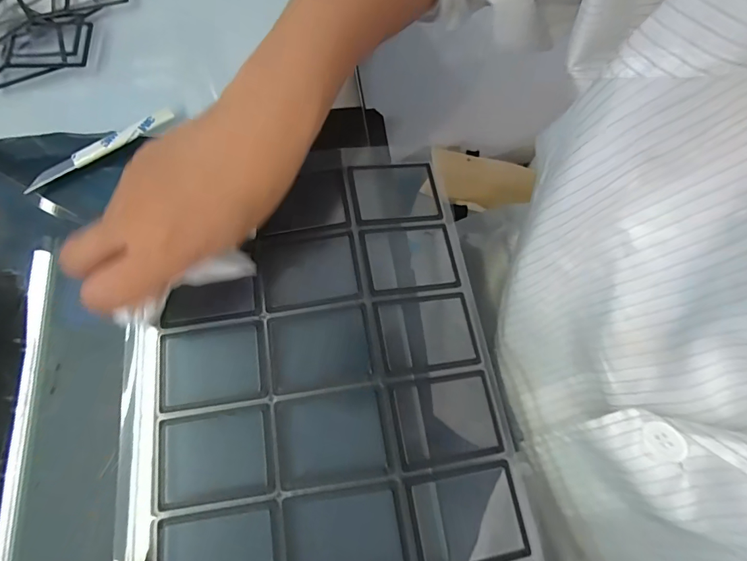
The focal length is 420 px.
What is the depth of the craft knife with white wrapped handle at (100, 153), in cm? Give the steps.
Opposite edges: (26, 188), (176, 115)
Actual span ≈ 11.8 cm
Span in the image = √((176 − 26)² + (188 − 115)²) = 167 px
Depth = focal length × actual span ÷ span in the image = 420 × 11.8 ÷ 167 = 29.7 cm
